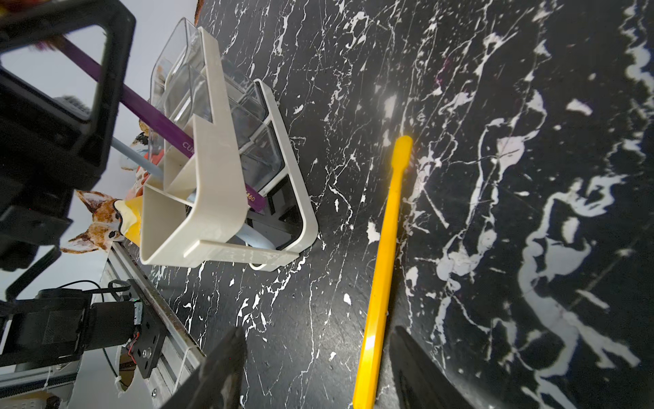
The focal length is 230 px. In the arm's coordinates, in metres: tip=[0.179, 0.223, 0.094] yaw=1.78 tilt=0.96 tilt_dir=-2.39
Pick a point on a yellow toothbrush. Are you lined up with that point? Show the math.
Yellow toothbrush: at (378, 307)
Spot straight below the gripper: (385, 319)
Gap right in the picture ≈ -0.004 m
Gap up in the picture ≈ 0.006 m
Picture right, in the arm's axes = (cos(yaw), sin(yaw)) = (cos(1.78), sin(1.78)) = (-0.208, 0.978)
Picture up, in the arm's axes = (-sin(yaw), cos(yaw)) = (-0.978, -0.208)
Move = gap right × picture right + gap up × picture up = -0.004 × (-0.208, 0.978) + 0.006 × (-0.978, -0.208) = (-0.005, -0.005) m
Target = tip + move = (0.179, 0.223) + (-0.005, -0.005) = (0.174, 0.218) m
Length of the move = √((-0.005)² + (-0.005)²) = 0.007 m
Lined up (within 0.02 m)? 0.007 < 0.02, so yes
